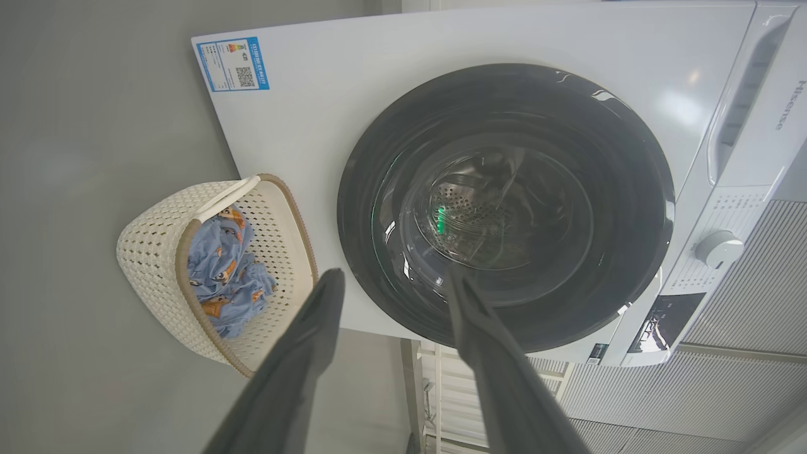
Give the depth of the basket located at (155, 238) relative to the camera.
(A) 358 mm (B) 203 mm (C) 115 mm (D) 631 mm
(A)
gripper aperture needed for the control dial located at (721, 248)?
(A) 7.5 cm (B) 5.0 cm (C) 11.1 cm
(B)
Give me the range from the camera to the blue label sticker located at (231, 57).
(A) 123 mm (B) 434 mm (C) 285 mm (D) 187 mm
(B)
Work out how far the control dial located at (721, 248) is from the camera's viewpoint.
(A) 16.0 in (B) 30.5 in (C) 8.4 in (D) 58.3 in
(A)
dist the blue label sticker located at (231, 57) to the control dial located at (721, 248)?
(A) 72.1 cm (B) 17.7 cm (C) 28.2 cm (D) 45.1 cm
(A)
